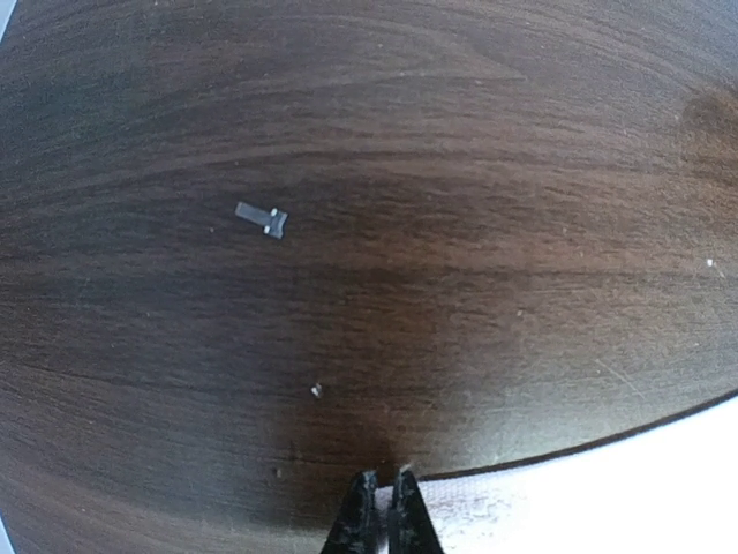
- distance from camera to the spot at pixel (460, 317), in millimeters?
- 95 millimeters
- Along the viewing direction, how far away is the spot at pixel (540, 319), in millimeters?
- 96 millimeters
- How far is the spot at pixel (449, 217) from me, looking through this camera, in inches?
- 3.7 inches
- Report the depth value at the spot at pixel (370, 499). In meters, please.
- 0.088 meters
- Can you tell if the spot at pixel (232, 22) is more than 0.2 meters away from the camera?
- no
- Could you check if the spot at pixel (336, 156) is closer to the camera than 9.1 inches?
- yes
